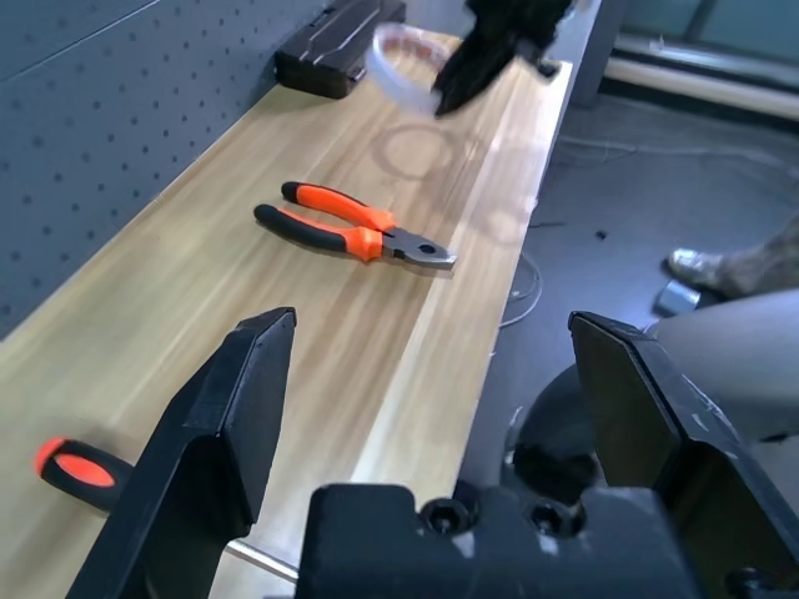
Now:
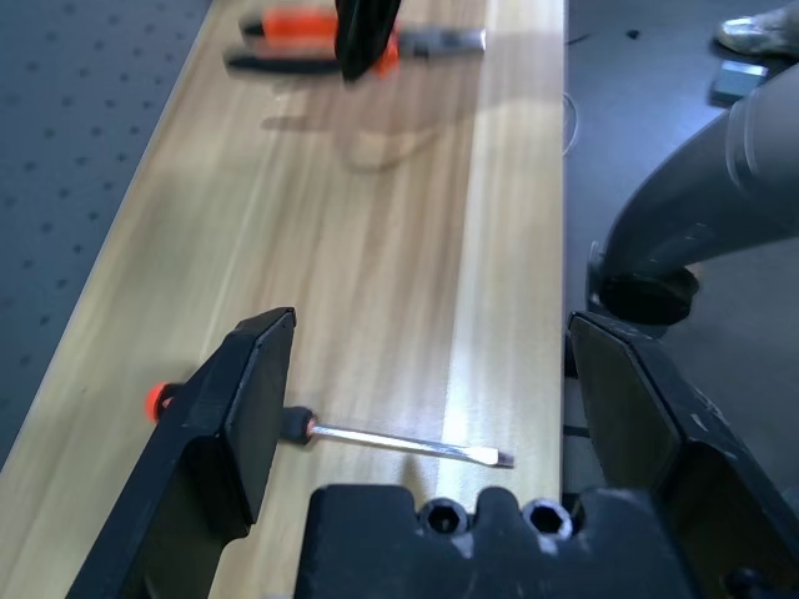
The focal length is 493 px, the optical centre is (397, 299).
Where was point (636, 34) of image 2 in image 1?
[604, 235]
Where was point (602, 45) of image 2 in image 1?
[574, 235]
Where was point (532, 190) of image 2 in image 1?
[464, 356]
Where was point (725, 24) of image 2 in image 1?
[677, 252]
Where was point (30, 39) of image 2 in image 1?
[76, 102]
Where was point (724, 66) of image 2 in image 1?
[669, 286]
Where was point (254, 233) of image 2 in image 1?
[207, 319]
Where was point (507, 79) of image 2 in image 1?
[471, 255]
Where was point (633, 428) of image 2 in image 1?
on the gripper
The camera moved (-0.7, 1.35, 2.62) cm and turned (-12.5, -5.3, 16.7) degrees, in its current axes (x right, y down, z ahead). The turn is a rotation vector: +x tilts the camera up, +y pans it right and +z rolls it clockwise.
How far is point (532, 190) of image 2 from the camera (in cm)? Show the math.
Same point in image 1: (464, 356)
Lens distortion: small
With the camera's turn undone = (464, 356) rotated by (12.5, 5.3, -16.7) degrees = (509, 221)
Shift in y = 221 - 190 = 31 px
Pixels from centre = 221 - 299 = -78 px
Depth = (focal length * move down - pixels from centre * move ahead) / shift = (493 * 1.35 - (-78) * 2.62) / 31 = (665.55 - (-204.36)) / 31 = 869.91 / 31 = 28.1 cm
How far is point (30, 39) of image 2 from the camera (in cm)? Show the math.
Same point in image 1: (76, 102)
Lens distortion: small
With the camera's turn undone = (76, 102) rotated by (12.5, 5.3, -16.7) degrees = (52, 85)
Shift in y = 85 - 39 = 46 px
Pixels from centre = 85 - 299 = -214 px
Depth = (focal length * move down - pixels from centre * move ahead) / shift = (493 * 1.35 - (-214) * 2.62) / 46 = (665.55 - (-560.68)) / 46 = 1226.23 / 46 = 26.7 cm
